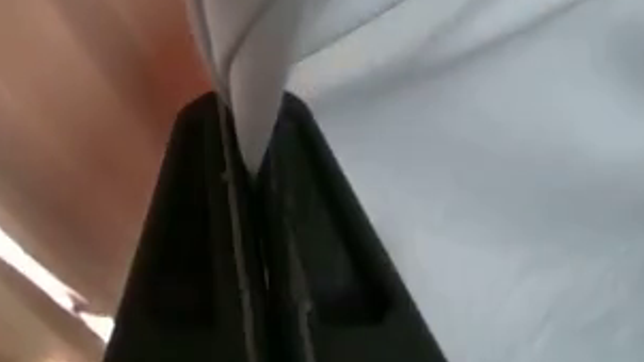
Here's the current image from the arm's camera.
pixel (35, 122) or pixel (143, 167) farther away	pixel (143, 167)
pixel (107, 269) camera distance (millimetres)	938
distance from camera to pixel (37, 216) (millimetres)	778
